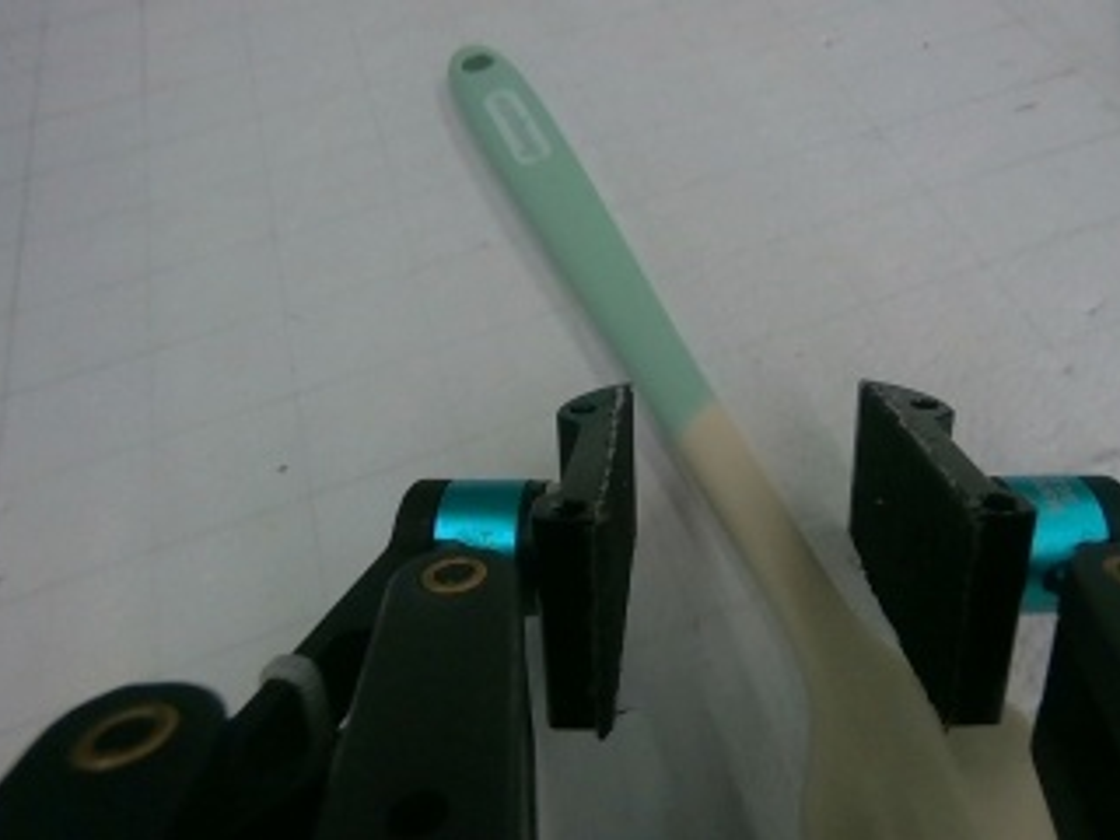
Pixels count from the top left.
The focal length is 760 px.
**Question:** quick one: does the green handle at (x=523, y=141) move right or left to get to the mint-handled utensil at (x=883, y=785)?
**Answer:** right

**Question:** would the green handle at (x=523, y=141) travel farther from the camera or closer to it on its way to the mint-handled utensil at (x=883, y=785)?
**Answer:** closer

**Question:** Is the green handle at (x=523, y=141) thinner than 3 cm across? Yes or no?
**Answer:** yes

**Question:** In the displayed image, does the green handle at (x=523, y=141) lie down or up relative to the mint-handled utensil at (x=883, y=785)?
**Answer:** up

